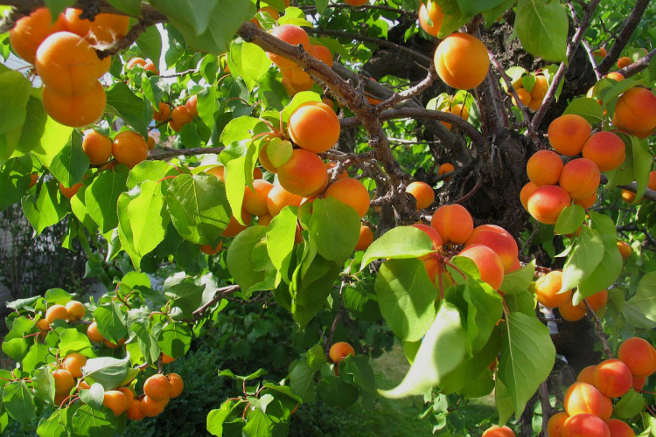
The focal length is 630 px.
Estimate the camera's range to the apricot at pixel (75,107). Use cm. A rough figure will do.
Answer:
45 centimeters
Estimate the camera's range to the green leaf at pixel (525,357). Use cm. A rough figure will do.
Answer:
47 centimeters
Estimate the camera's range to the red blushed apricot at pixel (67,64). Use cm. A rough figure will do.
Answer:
42 centimeters
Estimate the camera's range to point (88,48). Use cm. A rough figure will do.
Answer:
43 centimeters
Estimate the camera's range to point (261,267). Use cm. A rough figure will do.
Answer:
59 centimeters
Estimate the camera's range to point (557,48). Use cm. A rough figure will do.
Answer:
53 centimeters
